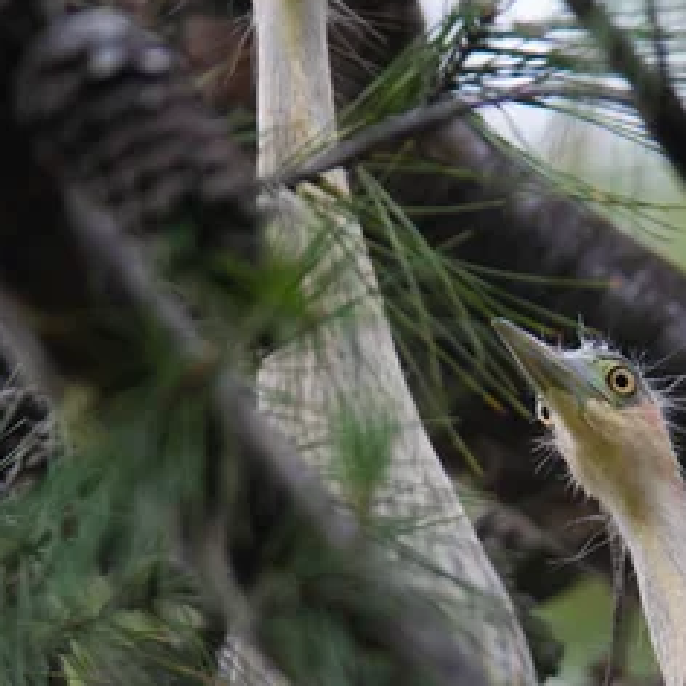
<question>Along whichever side is longest, how long is the pine cone at column 138, row 135?</question>
<answer>It's about 90 mm long.</answer>
<question>distance camera the pine cone at column 138, row 135</question>
<answer>Roughly 1020 mm from the viewpoint.</answer>
